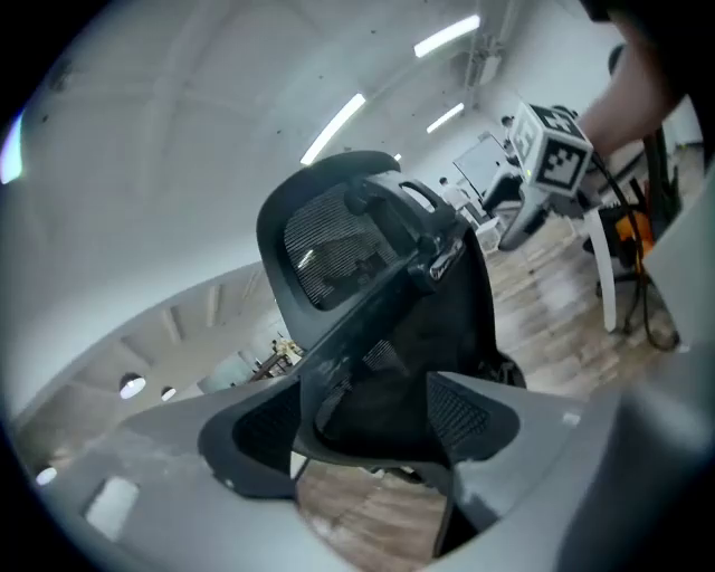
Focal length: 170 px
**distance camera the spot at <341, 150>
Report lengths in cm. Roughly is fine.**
It's about 248 centimeters away.

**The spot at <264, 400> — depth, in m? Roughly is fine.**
I'd say 0.07 meters.

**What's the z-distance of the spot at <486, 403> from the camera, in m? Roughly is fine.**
Around 0.06 meters.

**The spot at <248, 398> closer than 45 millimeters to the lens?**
no

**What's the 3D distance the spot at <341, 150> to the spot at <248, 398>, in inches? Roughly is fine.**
The distance is about 137 inches.

